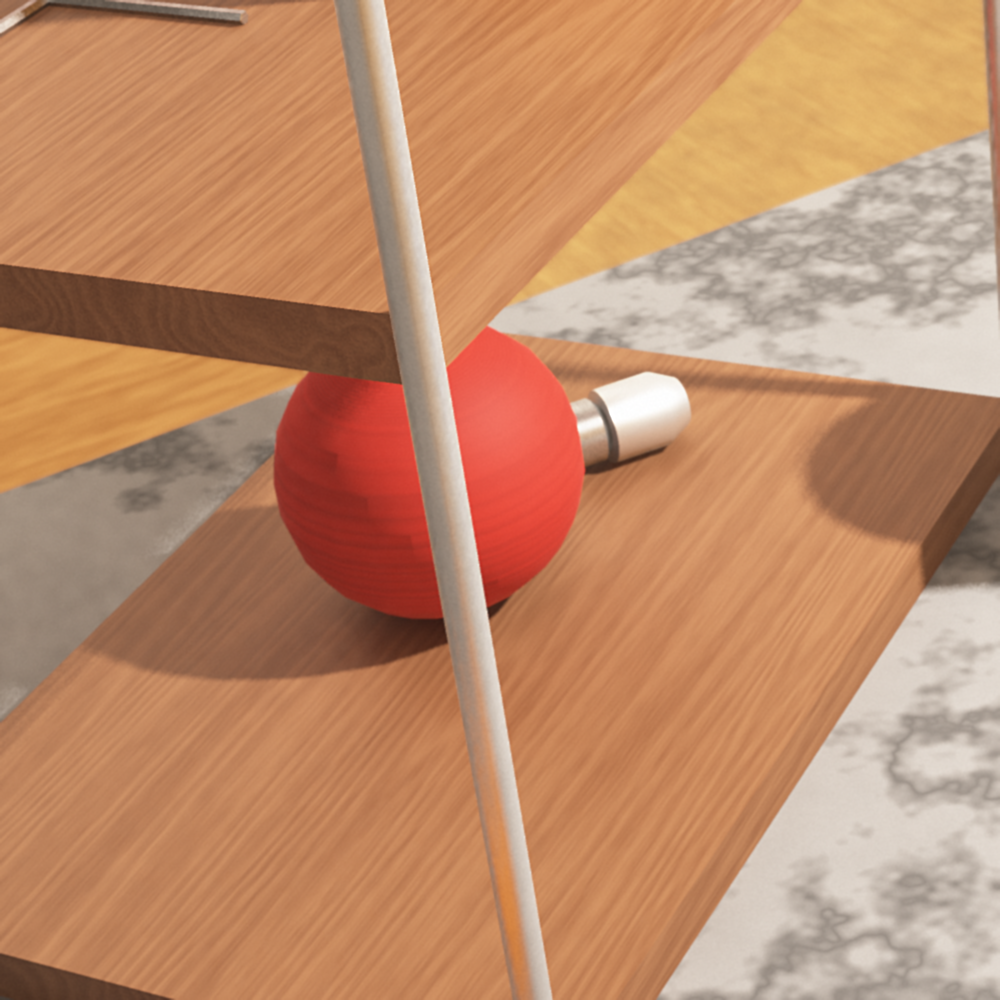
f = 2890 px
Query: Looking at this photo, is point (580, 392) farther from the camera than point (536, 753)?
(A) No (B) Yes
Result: B
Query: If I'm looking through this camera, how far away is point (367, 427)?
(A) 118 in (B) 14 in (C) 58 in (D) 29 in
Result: D
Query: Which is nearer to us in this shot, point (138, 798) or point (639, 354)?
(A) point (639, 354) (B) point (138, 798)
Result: B
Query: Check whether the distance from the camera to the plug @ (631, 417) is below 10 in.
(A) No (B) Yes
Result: A
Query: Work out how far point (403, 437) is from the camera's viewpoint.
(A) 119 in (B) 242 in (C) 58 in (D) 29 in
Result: D
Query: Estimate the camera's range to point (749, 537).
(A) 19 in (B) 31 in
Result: B
